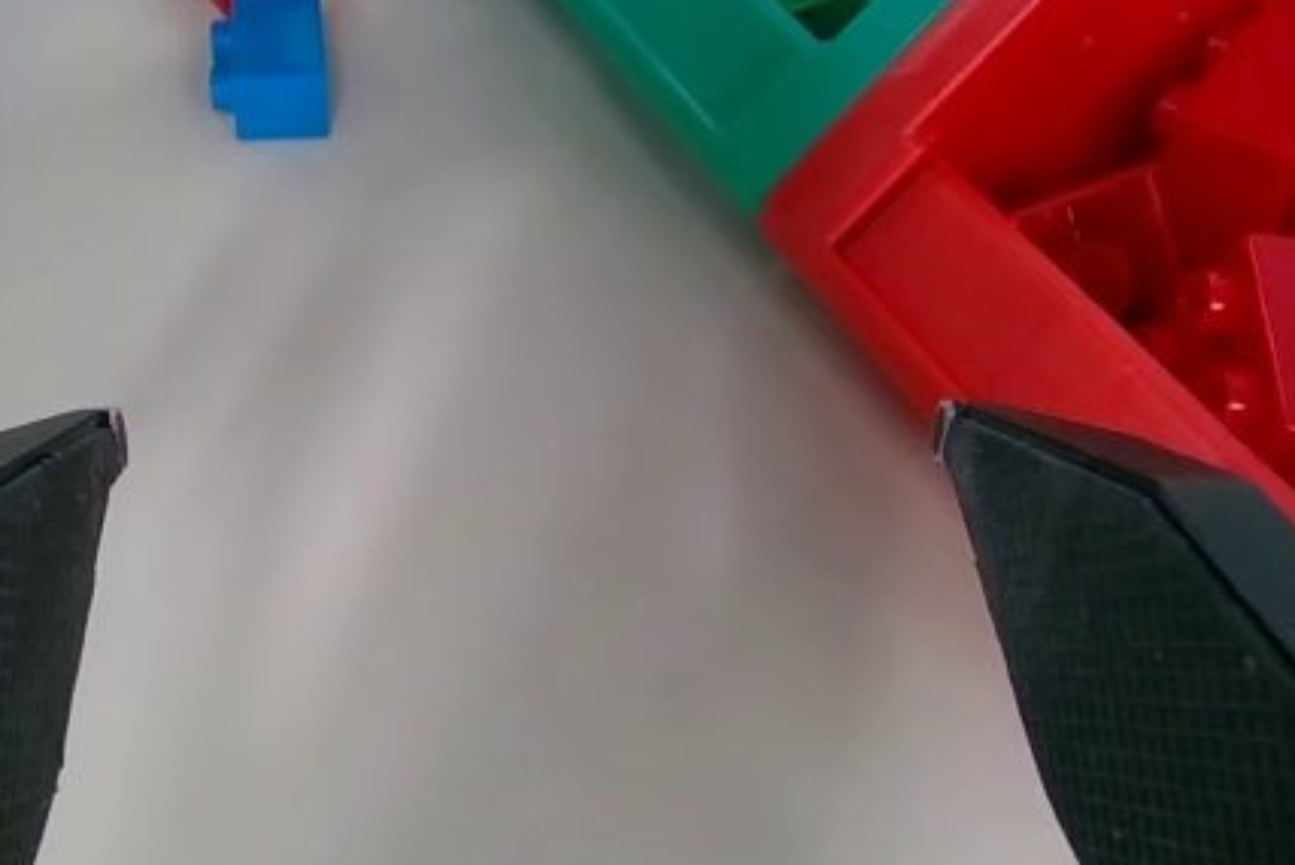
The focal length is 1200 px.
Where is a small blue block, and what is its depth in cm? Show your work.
Location: (271, 50)
Endpoints: (213, 65), (326, 65)
Size in the image = 326 - 213 = 113 px
Actual size ≈ 2.2 cm
Depth = focal length · actual size / size in the image = 1200 · 2.2 / 113 = 23.4 cm
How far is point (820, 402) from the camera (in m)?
0.214
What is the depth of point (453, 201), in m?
0.246
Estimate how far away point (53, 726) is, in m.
0.085
